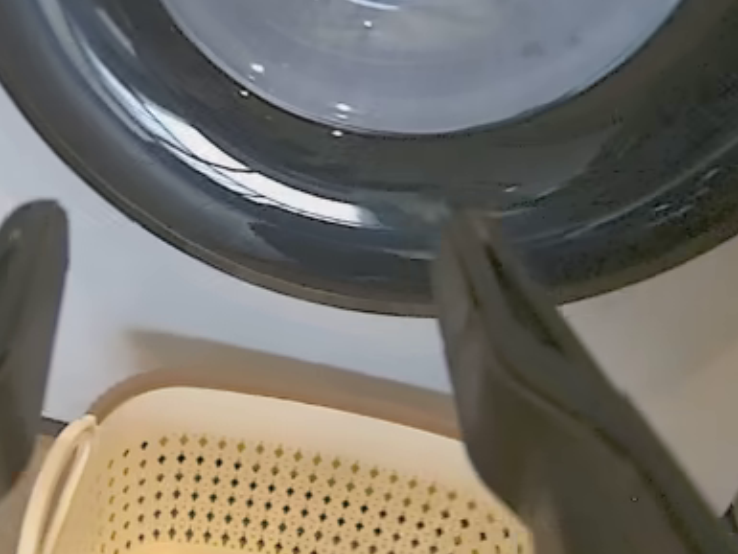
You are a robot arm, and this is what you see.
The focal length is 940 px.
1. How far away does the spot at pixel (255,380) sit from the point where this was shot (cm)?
62.9
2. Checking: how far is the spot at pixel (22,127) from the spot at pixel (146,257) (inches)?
4.6
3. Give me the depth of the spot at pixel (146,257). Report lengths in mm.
602
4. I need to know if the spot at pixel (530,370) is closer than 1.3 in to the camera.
Nope
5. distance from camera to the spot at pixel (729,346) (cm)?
59.7
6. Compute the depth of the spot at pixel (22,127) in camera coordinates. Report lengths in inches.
21.5
